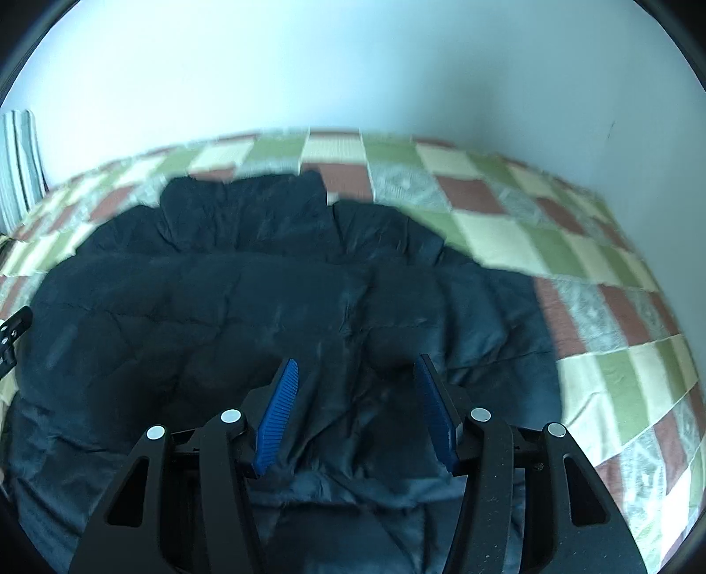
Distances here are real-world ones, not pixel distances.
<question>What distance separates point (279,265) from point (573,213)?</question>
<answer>21.5 in</answer>
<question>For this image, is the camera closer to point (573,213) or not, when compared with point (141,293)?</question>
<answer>no</answer>
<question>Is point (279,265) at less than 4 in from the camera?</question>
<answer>no</answer>
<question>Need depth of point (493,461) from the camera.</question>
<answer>2.0 in</answer>
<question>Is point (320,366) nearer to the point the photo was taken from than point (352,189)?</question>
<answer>yes</answer>
